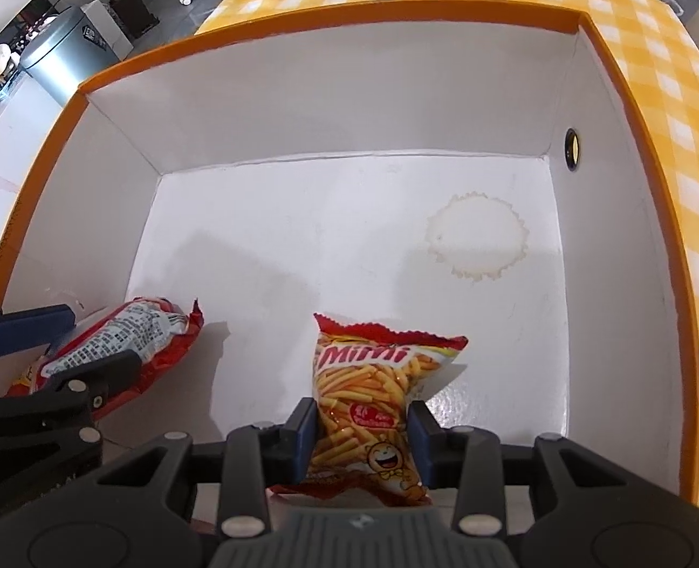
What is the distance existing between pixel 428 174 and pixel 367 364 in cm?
14.7

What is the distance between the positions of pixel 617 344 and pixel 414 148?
0.171 metres

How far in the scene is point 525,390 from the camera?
0.185 m

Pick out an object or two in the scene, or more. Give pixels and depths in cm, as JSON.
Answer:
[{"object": "red pack", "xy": [137, 339], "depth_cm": 16.9}, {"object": "Mimi snack bag", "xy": [374, 392], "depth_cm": 13.3}, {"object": "big white box", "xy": [315, 97], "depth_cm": 21.2}]

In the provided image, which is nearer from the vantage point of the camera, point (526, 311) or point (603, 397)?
point (603, 397)

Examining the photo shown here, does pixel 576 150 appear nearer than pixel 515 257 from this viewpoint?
Yes

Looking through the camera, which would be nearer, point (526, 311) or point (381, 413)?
point (381, 413)

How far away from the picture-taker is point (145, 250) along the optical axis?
0.271 metres

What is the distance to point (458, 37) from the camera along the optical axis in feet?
0.529

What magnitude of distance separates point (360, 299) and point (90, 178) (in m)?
0.194

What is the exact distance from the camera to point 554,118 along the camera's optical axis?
193 mm

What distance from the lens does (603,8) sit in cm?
28.7

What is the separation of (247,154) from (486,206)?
163mm

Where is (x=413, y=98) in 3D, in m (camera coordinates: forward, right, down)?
(0.205, 0.034, -0.103)

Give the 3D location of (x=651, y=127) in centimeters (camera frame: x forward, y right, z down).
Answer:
(22.5, 22.4, -12.4)

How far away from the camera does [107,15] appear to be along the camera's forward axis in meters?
1.100

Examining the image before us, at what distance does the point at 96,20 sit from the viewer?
105.9 centimetres

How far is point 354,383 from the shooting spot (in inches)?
5.37
